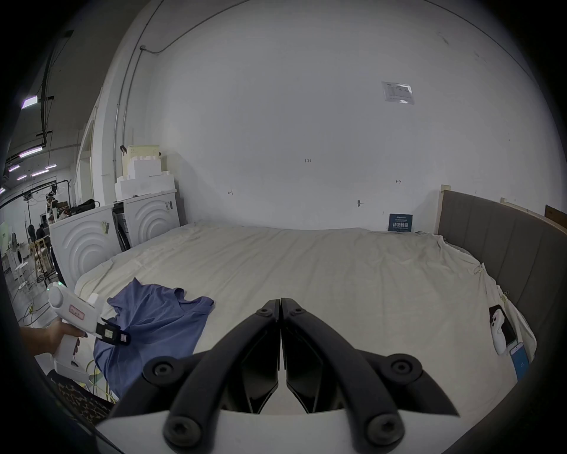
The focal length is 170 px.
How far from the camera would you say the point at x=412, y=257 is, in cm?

Its depth is about 58.5 cm.

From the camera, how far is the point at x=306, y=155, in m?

Estimated at 1.047 m.

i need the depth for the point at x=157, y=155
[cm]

127.8 cm.

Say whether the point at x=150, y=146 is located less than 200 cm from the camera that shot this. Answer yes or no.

Yes.

